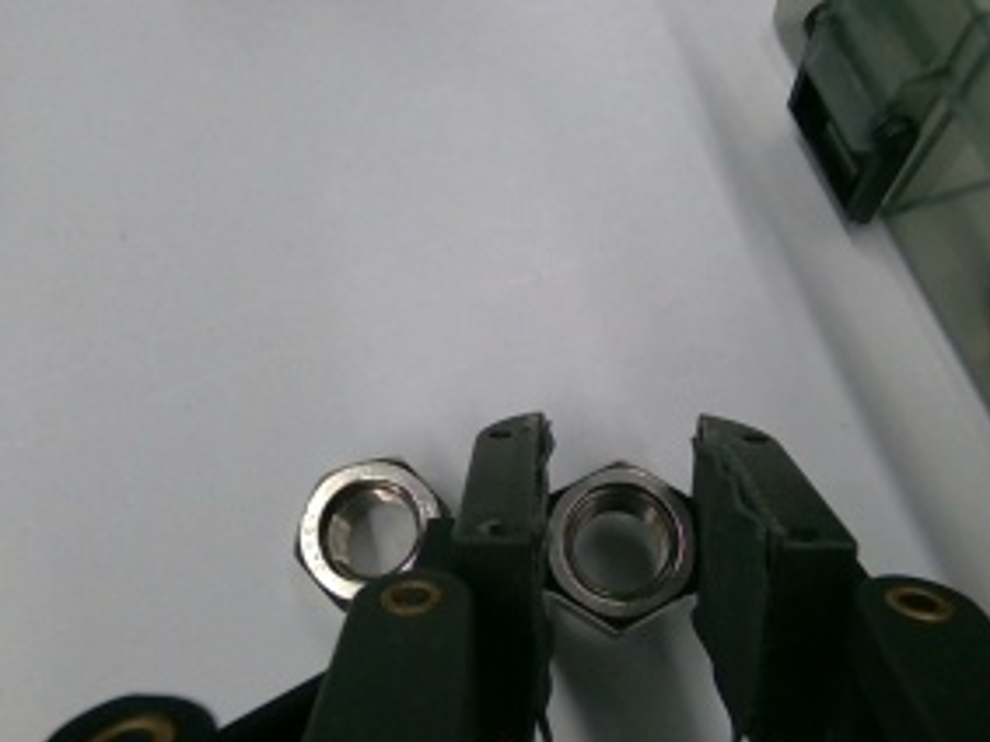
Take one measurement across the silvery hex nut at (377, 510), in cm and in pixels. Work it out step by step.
Physical size ≈ 2.0 cm
Edge pixels: (313, 575), (415, 473)
Apparent size = sqrt((415 - 313)^2 + (575 - 473)^2) = 144 px
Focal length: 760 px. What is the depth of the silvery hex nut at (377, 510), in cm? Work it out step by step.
Distance = focal length * physical size / apparent size = 760 * 2.0 / 144 = 10.6 cm
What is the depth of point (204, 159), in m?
0.143
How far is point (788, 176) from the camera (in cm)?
13.8
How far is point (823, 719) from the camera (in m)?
0.068
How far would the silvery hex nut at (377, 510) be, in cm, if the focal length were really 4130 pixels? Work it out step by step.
Distance = focal length * physical size / apparent size = 4130 * 2.0 / 144 = 57.4 cm
